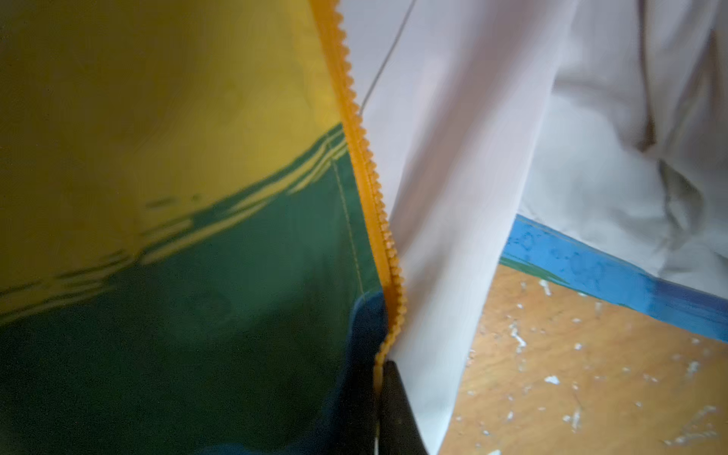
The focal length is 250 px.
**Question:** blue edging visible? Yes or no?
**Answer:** Yes

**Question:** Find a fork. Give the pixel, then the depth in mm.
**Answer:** I don't see the fork anywhere in the frame.

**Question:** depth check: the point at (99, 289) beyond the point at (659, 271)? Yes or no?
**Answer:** No

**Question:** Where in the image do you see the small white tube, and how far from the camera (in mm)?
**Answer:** I can't tell, because I don't see any small white tube.

